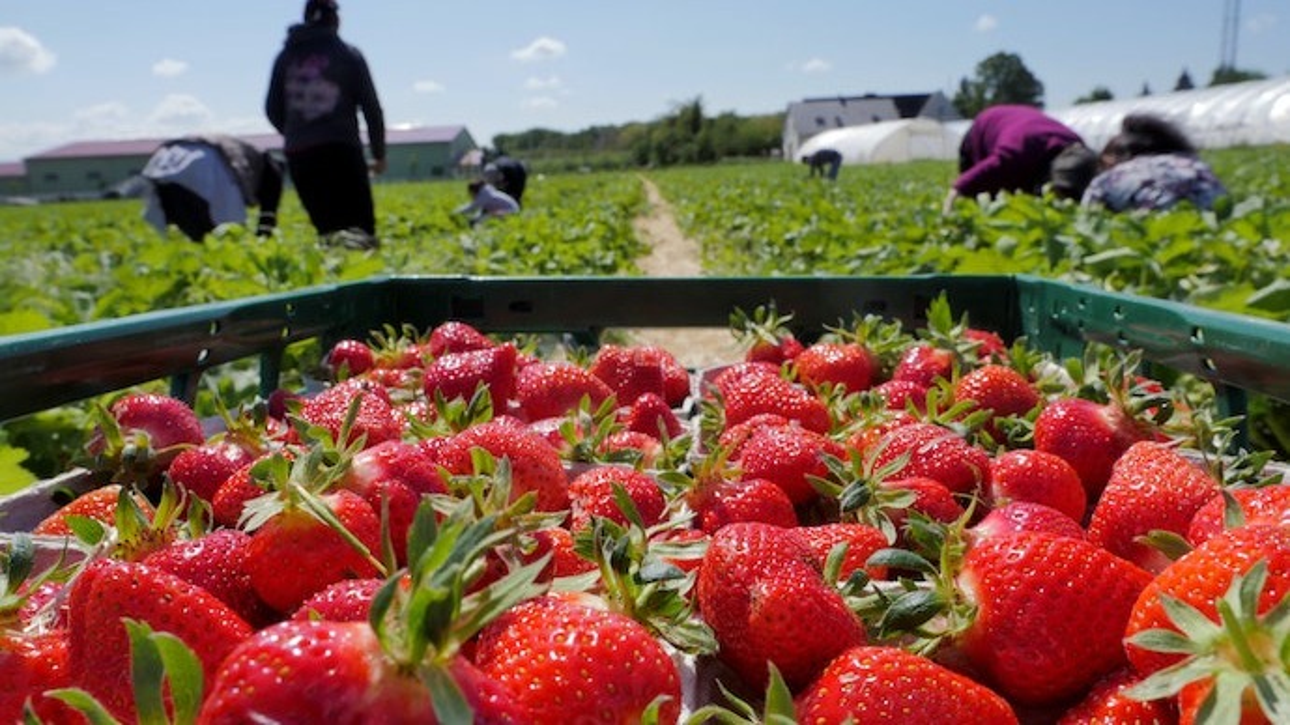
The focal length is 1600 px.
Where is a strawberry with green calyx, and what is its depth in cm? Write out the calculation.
Location: (1012, 610)
Edges: (877, 591), (1124, 625)
Apparent size = √((1124 - 877)² + (625 - 591)²) = 249 px
Real size ≈ 4.5 cm
Distance = focal length · real size / apparent size = 1600 · 4.5 / 249 = 28.9 cm
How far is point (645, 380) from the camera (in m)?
0.301
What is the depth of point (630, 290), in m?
0.309
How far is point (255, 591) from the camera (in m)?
0.290
